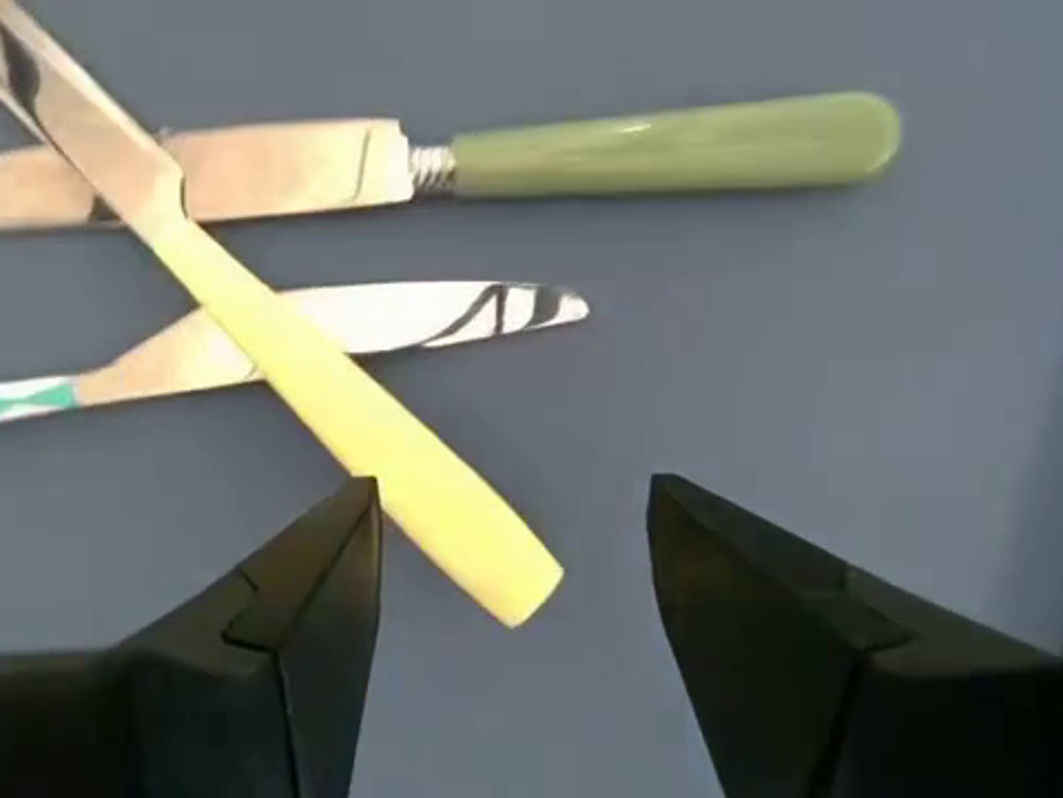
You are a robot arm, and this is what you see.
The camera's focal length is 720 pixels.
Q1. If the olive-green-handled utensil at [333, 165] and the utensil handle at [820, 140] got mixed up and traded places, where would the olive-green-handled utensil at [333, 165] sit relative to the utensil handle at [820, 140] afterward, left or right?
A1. Right

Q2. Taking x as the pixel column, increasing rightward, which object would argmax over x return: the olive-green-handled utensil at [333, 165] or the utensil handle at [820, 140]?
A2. The utensil handle

